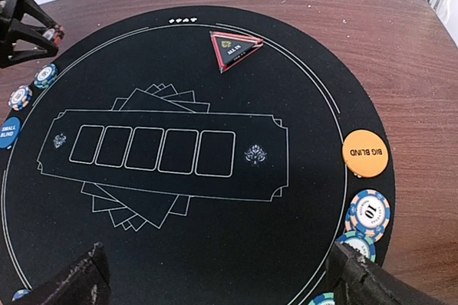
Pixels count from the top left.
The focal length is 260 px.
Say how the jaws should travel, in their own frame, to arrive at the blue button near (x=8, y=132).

Left by 11.3 inches, down by 1.3 inches, forward by 7.3 inches.

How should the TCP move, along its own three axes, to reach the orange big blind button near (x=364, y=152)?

Right by 5.4 inches, down by 0.9 inches, forward by 5.0 inches.

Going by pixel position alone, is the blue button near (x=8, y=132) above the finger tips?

Yes.

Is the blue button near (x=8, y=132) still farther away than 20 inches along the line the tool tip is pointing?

No.

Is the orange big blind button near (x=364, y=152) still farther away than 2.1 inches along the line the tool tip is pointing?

Yes.

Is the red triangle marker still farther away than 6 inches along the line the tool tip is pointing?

Yes.

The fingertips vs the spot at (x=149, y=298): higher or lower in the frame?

Higher.

